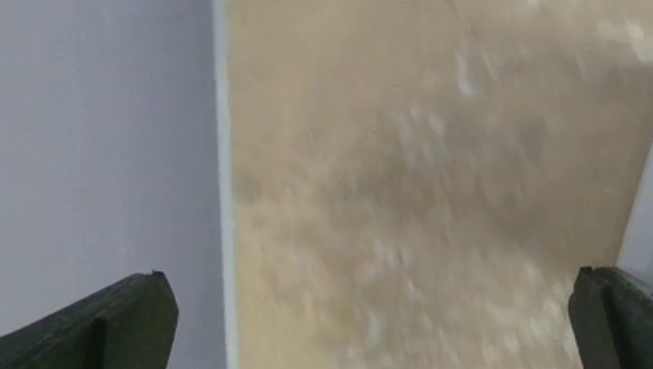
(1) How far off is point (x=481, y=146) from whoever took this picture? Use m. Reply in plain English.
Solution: Approximately 0.16 m.
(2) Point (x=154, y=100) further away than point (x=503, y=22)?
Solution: yes
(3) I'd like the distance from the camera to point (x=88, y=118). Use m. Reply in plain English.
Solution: 0.22 m or so.
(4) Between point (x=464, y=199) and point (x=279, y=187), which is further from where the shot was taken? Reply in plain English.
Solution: Point (x=279, y=187) is farther.
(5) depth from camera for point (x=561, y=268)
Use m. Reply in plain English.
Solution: I'd estimate 0.15 m.
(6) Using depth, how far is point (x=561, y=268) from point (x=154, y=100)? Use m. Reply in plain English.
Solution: They're about 0.13 m apart.
